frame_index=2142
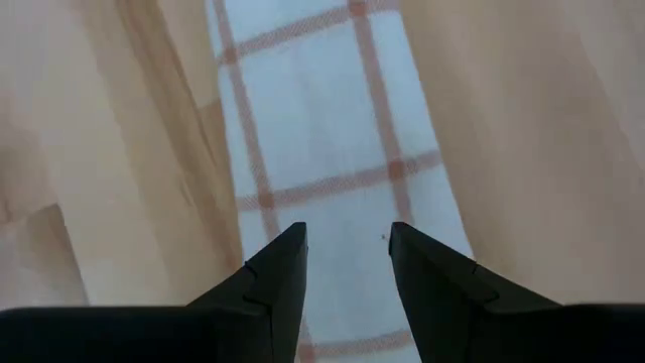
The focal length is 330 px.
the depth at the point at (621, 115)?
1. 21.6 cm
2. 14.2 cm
2. 14.2 cm
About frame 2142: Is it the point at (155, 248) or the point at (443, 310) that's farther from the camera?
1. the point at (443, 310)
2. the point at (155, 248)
2. the point at (155, 248)
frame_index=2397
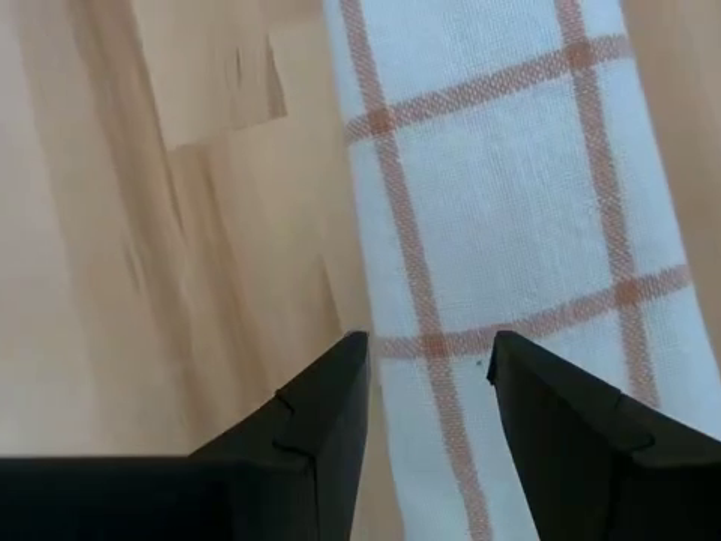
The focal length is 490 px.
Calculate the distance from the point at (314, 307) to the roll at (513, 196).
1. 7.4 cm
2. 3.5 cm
1. 7.4 cm
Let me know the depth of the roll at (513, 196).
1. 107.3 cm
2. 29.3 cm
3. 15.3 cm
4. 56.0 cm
3. 15.3 cm
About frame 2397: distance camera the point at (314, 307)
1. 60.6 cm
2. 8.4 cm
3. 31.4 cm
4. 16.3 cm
4. 16.3 cm
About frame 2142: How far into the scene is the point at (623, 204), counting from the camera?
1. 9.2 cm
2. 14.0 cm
2. 14.0 cm
